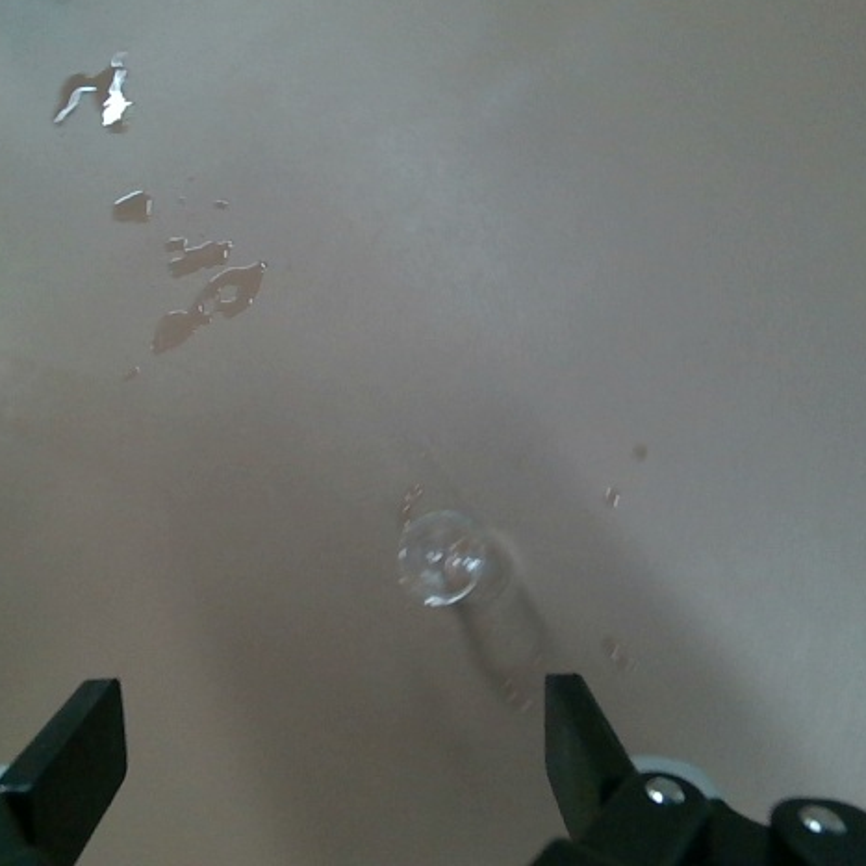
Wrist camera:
required lateral move for the cup at (440, 557): Right.
forward fingertip travel left to the cup at (440, 557): 290 millimetres.
